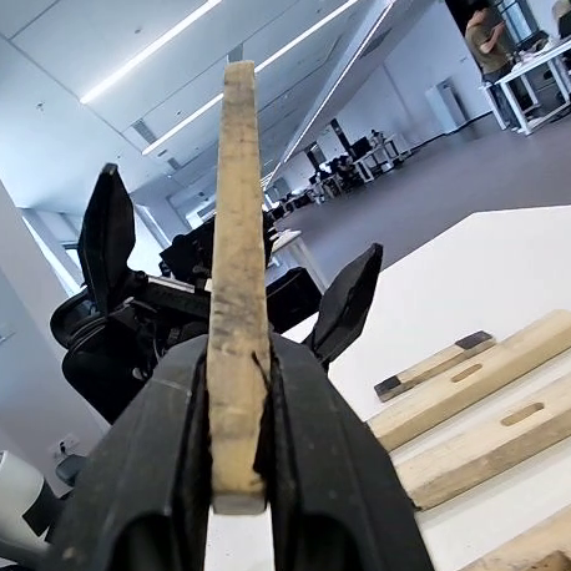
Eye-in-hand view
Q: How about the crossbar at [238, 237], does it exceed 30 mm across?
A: No
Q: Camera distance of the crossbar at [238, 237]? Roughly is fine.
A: About 10 cm
